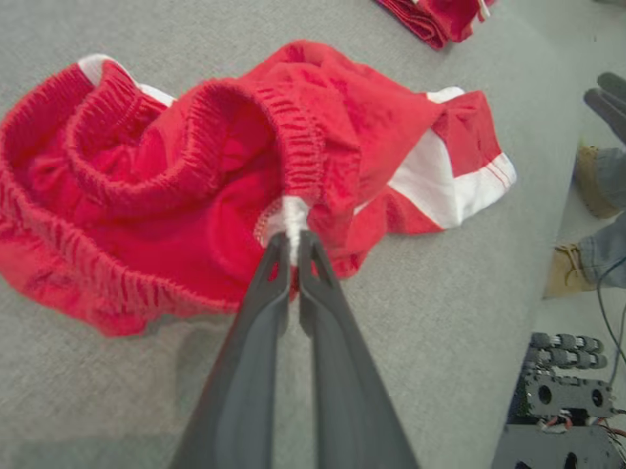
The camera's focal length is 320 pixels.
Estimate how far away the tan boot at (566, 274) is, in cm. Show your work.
Physical size: about 10.3 cm
Edges: (560, 245), (570, 294)
Size in the image = sqrt((570 - 560)^2 + (294 - 245)^2) = 50 px
Distance = focal length * physical size / size in the image = 320 * 10.3 / 50 = 65.9 cm
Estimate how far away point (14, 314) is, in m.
0.129
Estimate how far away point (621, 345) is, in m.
0.694
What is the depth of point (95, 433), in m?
0.123
